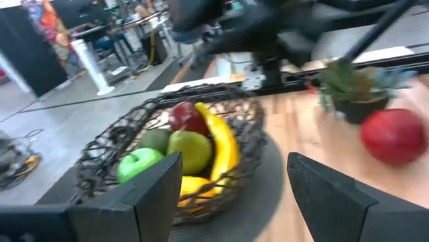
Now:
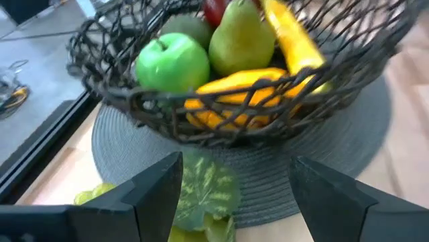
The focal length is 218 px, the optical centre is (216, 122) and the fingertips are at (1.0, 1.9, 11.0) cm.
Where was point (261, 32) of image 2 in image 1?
[199, 145]
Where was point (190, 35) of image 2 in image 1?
[154, 148]
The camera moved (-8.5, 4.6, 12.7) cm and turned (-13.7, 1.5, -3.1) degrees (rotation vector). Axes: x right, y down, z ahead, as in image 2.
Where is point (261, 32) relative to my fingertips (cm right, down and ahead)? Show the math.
In image 1: (199, 145)
Lens distortion: small
Corrected for the turn = (199, 145) rotated by (13.7, -1.5, 3.1) degrees = (193, 92)
Shift in x = 193 - 261 = -68 px
Pixels from centre = 193 - 216 = -23 px
Depth = (focal length · move right - pixels from centre · move ahead) / shift = (218 · (-8.5) - (-23) · 12.7) / (-68) = (-1853 - (-292.1)) / (-68) = -1560.9 / (-68) = 23.0 cm
Right of the camera = (x - centre x) · depth / focal length = (261 - 216) · 23.0 / 218 = 4.7 cm
Down from the camera = (y - centre y) · depth / focal length = (32 - 122) · 23.0 / 218 = -9.5 cm
Offset = (right, down, depth) - fingertips = (4.7, -9.5, 23.0) - (1.0, 1.9, 11.0) = (3.7, -11.4, 12.0) cm
Between the fingers? no
